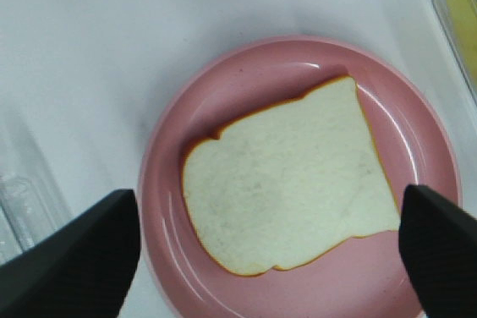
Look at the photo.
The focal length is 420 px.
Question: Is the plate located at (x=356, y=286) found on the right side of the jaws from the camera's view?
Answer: Yes.

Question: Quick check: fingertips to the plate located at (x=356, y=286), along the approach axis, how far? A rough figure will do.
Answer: It's 13 centimeters.

